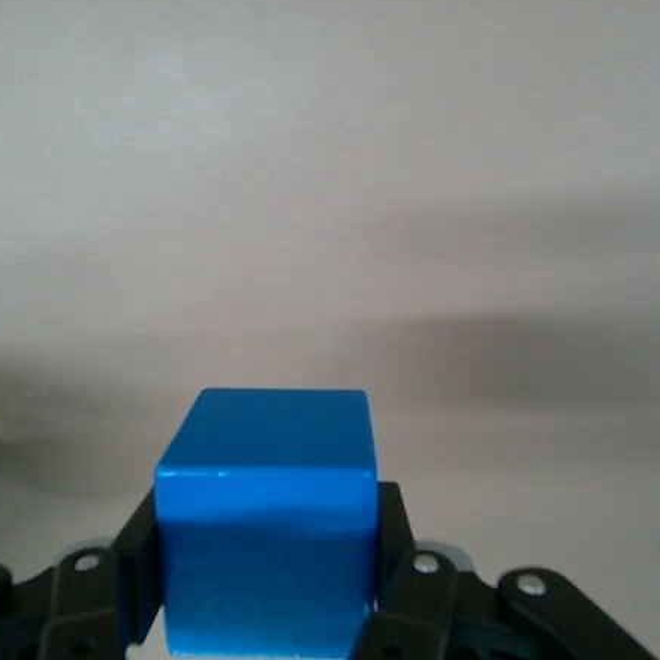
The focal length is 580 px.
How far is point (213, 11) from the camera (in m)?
0.316
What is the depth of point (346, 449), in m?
0.134
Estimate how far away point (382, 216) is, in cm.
33.2
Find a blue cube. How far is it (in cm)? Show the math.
Location: (265, 476)
Edge pixels: (157, 523), (376, 523)
Span in the image = 376 - 157 = 219 px
Physical span ≈ 4.9 cm
Depth = focal length × physical span / span in the image = 580 × 4.9 / 219 = 13.0 cm
